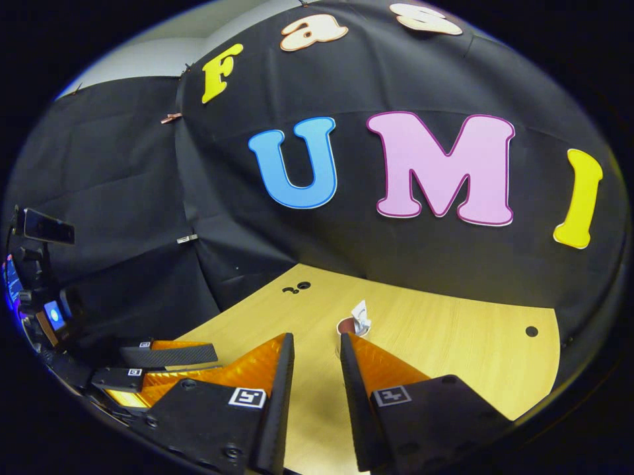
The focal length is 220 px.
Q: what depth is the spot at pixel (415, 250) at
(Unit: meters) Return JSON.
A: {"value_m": 0.572}
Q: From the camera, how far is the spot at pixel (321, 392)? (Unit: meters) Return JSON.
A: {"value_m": 0.358}
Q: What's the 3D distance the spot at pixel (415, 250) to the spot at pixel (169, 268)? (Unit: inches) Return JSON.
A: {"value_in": 42.3}
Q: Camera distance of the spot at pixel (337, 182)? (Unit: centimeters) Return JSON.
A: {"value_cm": 58.9}
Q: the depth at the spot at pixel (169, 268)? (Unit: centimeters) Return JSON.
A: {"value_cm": 87.5}
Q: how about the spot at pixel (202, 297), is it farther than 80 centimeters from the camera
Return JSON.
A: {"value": true}
